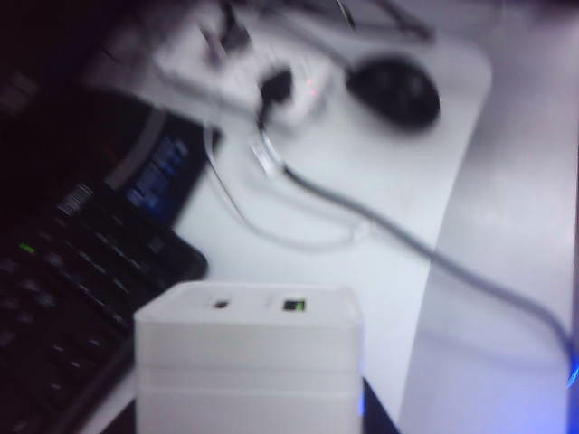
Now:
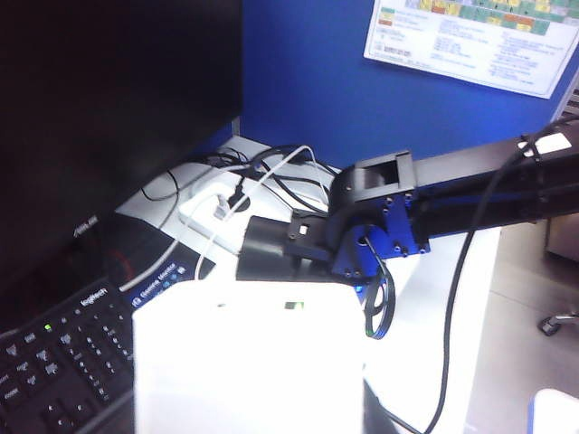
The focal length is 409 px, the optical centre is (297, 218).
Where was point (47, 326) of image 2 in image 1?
[29, 249]
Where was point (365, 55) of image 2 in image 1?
out of view
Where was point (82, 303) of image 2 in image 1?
[66, 212]
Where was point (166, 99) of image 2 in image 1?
out of view
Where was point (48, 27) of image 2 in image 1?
out of view
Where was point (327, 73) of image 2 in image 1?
out of view
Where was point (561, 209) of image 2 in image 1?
moved
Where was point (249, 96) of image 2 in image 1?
out of view
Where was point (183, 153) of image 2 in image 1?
out of view
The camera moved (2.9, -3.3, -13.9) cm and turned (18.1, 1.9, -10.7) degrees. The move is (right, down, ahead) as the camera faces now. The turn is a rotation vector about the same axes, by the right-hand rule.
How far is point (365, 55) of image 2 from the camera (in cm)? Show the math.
Same point in image 1: out of view, so can't triangulate
Depth ≈ 68.7 cm
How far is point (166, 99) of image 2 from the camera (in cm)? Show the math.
Same point in image 1: out of view, so can't triangulate
Depth ≈ 45.4 cm
